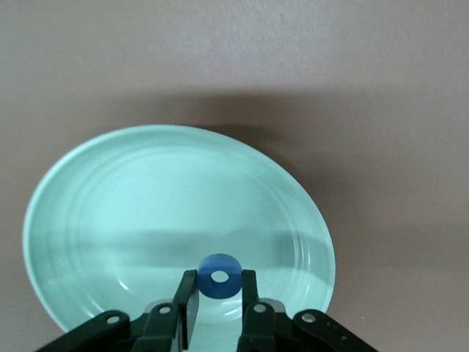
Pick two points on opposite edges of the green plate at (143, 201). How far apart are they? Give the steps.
Real size ≈ 17.8 cm
Edges: (24, 233), (319, 214)
Apparent size = √((319 - 24)² + (233 - 214)²) = 296 px
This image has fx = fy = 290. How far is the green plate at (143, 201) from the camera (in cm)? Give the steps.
Depth = focal length × real size / apparent size = 290 × 17.8 / 296 = 17.4 cm
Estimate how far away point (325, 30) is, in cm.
15.1
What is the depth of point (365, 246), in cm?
19.5
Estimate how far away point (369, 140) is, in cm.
17.0
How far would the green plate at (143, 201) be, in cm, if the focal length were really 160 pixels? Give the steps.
Depth = focal length × real size / apparent size = 160 × 17.8 / 296 = 9.6 cm
